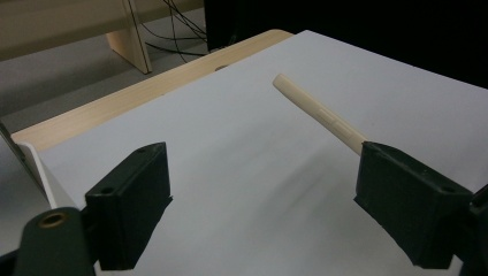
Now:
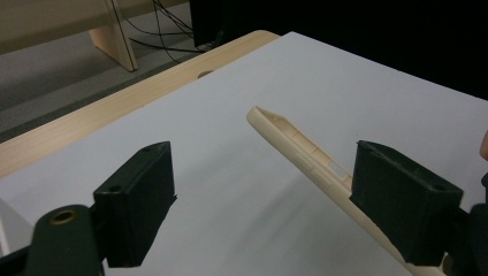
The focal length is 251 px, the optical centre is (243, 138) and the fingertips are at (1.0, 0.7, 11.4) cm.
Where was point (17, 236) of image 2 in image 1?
[61, 196]
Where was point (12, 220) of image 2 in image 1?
[55, 185]
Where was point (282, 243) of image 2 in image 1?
[298, 218]
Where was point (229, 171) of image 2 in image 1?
[246, 152]
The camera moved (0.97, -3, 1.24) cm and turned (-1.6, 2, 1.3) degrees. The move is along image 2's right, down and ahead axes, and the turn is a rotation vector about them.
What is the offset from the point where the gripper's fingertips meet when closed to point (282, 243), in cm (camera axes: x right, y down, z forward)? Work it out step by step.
In image 1: (298, 218)
Lens distortion: small
With the camera's turn undone = (298, 218) rotated by (1.6, -2, -1.3) degrees = (290, 209)
Parallax in y = 209 - 243 = -34 px
Pixels from centre = 209 - 138 = 71 px
Depth = (focal length * move down - pixels from centre * move ahead) / parallax = (251 * (-3) - 71 * 1.24) / (-34) = (-753 - 88.04) / (-34) = -841.04 / (-34) = 24.7 cm
Right of the camera = (x - centre x) * depth / focal length = (282 - 243) * 24.7 / 251 = 3.8 cm
Down from the camera = (y - centre y) * depth / focal length = (243 - 138) * 24.7 / 251 = 10.3 cm
Offset = (right, down, depth) - fingertips = (3.8, 10.3, 24.7) - (1.0, 0.7, 11.4) = (2.8, 9.6, 13.3) cm
If I closed now, would that point be between the fingertips? no
